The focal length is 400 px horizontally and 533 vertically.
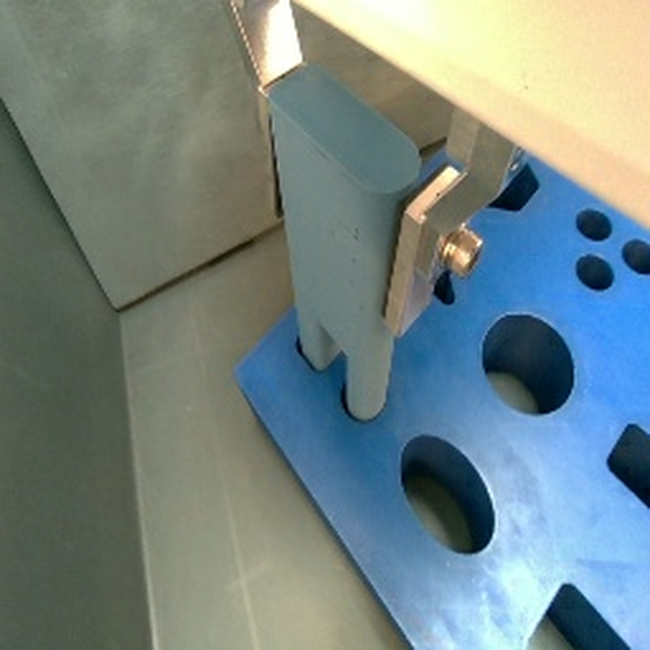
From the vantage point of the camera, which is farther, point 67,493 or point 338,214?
point 67,493

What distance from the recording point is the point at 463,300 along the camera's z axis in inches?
8.63

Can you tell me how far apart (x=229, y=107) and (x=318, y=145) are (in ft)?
0.680

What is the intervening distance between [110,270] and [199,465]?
0.451ft

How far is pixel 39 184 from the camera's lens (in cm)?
28.1

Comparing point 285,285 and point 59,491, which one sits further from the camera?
point 285,285

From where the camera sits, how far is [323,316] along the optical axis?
0.575ft

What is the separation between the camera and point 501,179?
9.9 cm

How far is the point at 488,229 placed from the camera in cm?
23.8

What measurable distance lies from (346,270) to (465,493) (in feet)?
0.395

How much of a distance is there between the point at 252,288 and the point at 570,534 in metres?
0.226

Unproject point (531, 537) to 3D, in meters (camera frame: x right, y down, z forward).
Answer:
(0.094, 0.069, 0.173)

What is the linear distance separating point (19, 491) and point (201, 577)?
9.7 cm

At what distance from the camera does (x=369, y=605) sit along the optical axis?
206 mm

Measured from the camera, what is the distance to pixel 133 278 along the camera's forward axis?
30.5 centimetres

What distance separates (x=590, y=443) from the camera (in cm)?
18.5

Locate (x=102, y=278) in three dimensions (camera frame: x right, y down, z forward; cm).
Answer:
(-16.3, -2.8, 30.0)

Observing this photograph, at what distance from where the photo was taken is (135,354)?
294 mm

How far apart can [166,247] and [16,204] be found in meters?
0.094

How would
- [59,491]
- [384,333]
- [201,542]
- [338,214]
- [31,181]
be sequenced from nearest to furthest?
[338,214] → [384,333] → [59,491] → [201,542] → [31,181]

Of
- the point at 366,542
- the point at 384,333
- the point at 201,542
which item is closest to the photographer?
the point at 384,333

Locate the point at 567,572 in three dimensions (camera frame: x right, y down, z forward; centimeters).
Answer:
(10.1, 7.4, 15.9)

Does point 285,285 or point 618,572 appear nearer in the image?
point 618,572
